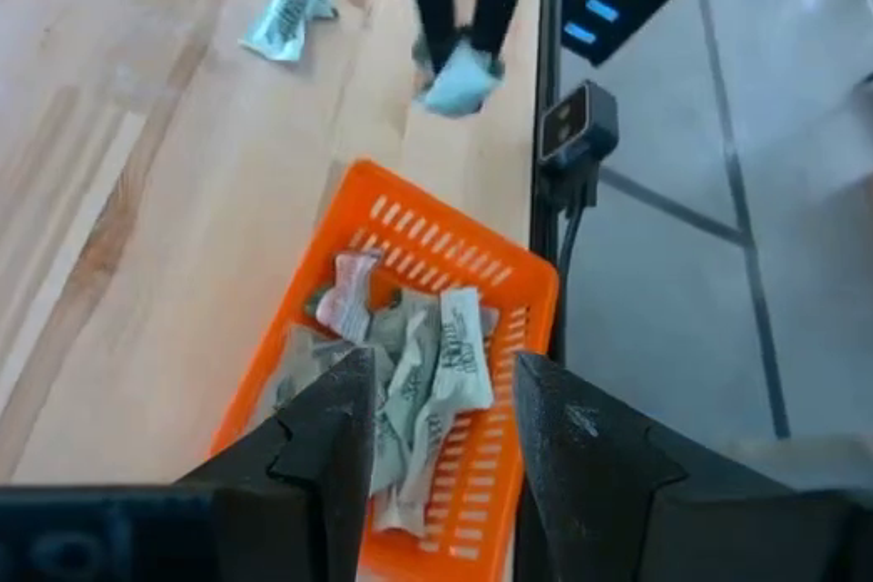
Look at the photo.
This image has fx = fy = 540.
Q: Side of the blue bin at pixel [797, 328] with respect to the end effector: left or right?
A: Not found
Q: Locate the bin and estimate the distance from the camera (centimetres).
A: [515, 271], 25.5 cm
